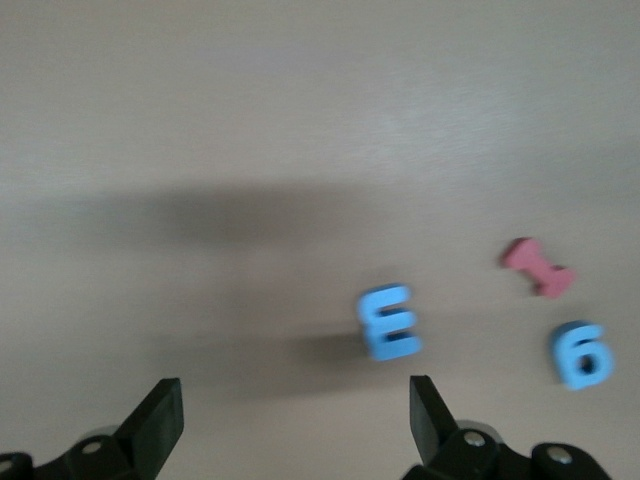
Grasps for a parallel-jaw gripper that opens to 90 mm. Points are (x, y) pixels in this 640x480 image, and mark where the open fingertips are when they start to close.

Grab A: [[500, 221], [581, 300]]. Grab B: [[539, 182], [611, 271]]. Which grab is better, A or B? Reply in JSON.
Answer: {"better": "A", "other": "misses"}

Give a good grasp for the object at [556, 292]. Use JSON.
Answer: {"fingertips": [[494, 249], [572, 291]]}

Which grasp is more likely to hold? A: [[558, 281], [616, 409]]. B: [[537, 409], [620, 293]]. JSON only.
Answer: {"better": "B", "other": "blocked"}

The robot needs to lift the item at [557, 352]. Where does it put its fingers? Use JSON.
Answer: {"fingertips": [[533, 368], [620, 335]]}

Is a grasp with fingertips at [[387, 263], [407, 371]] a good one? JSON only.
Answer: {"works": true}

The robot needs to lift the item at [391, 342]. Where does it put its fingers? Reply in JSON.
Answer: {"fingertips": [[344, 333], [430, 309]]}

